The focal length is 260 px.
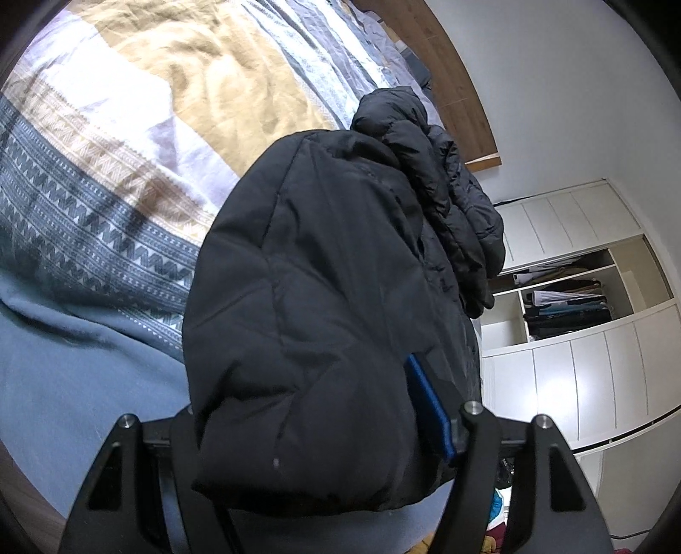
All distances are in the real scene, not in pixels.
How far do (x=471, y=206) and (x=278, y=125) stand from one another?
292 mm

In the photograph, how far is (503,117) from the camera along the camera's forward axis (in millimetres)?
1414

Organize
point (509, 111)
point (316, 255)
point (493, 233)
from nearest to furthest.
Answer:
point (316, 255)
point (493, 233)
point (509, 111)

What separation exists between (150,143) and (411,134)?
26.6 centimetres

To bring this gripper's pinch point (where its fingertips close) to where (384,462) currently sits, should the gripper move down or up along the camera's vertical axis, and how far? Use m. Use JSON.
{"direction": "down", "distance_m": 0.021}

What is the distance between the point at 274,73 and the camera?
17.8 centimetres

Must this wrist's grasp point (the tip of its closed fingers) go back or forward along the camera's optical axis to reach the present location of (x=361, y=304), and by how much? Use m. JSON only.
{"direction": "back", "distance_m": 0.026}

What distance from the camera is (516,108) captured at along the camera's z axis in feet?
4.287

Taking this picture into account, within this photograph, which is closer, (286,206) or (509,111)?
(286,206)

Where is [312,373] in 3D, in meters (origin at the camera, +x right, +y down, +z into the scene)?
(-0.007, 0.025, 0.074)

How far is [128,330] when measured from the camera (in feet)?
0.276

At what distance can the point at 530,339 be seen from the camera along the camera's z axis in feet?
4.660

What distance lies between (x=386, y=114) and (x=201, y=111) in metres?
0.221

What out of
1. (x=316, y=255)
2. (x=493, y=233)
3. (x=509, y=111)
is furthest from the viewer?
(x=509, y=111)

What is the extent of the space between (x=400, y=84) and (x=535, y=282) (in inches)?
66.98

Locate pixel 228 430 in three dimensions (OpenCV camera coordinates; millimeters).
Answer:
(-29, 38, 58)

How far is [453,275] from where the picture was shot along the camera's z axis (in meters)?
0.267

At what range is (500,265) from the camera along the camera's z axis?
1.194ft

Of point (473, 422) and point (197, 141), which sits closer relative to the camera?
point (473, 422)

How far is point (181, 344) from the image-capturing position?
0.100 meters

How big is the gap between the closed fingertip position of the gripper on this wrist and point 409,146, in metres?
0.237

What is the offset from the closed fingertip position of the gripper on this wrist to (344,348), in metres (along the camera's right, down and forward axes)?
(0.003, -0.015, -0.048)

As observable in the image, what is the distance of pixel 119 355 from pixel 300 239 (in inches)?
3.60

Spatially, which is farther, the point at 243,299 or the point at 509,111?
the point at 509,111

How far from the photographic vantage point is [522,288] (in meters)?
1.644

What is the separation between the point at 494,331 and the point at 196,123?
2468 millimetres

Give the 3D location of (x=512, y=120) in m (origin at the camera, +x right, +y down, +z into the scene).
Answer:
(1.381, -1.317, 1.401)
